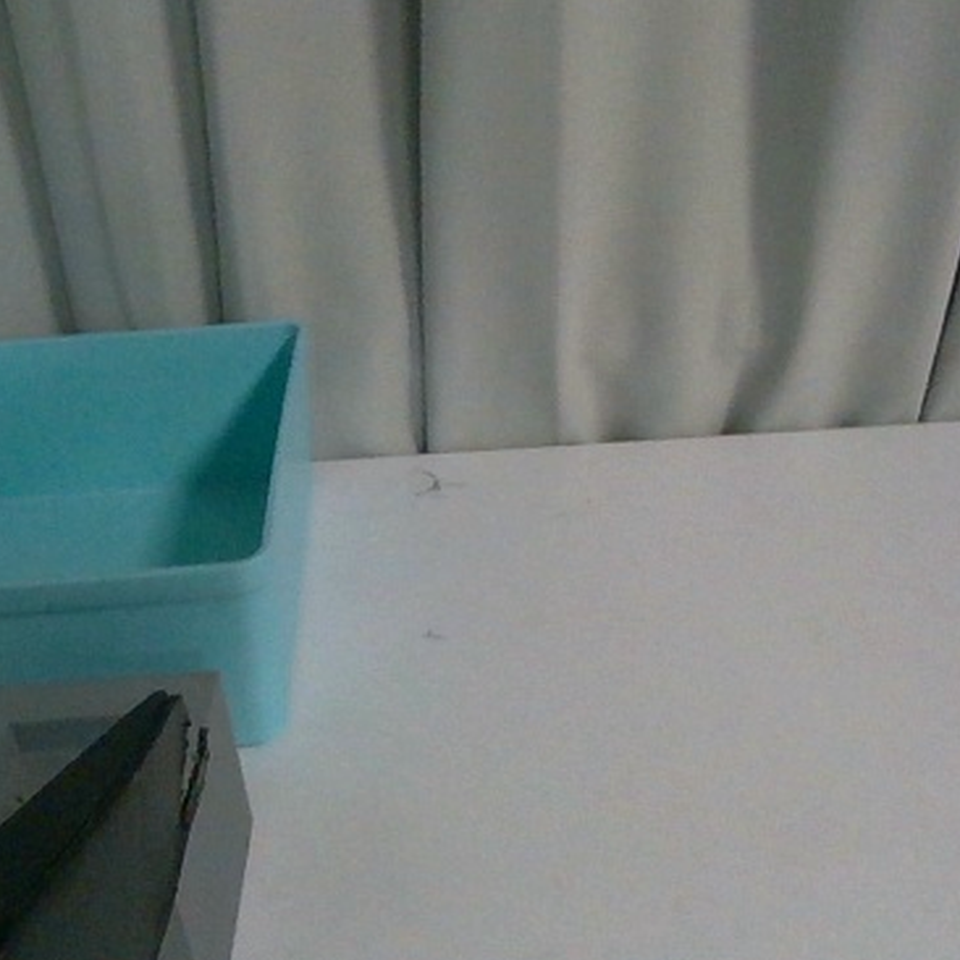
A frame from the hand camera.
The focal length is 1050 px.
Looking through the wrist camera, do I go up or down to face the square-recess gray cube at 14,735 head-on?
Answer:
Down.
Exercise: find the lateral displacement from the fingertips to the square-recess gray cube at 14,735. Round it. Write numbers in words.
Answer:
Left by seventeen centimetres.
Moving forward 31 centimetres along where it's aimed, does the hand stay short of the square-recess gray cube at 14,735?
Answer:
Nope.
